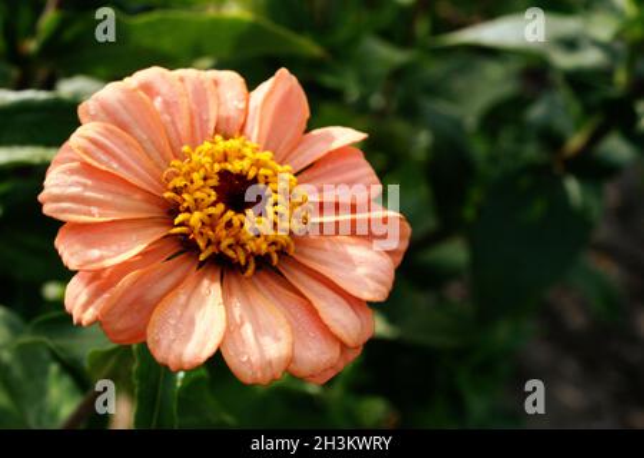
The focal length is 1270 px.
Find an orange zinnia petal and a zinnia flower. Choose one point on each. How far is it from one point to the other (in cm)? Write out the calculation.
Orange zinnia petal: at (95, 196), depth ≈ 20.4 cm
Zinnia flower: at (199, 231), depth ≈ 21.2 cm
Difference across the image ≈ 1.7 cm
Depth difference = 21.2 - 20.4 = 0.8 cm
Distance = √(difference across the image² + depth difference²) = √(1.7² + 0.8²) = 1.9 cm
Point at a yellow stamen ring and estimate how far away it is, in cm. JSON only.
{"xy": [228, 205], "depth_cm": 22.0}
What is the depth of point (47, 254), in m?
0.250
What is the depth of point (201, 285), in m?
0.207
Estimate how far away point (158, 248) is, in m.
0.210
